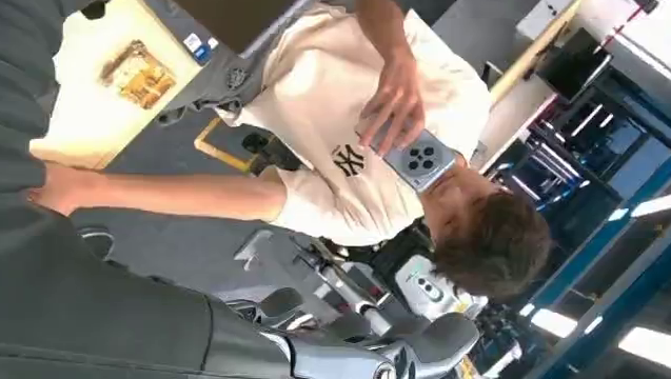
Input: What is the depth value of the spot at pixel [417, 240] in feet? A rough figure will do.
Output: 7ft
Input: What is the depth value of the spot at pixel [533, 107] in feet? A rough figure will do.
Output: 10ft
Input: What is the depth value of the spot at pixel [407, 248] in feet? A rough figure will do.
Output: 7ft
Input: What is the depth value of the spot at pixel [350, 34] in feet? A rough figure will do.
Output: 3ft
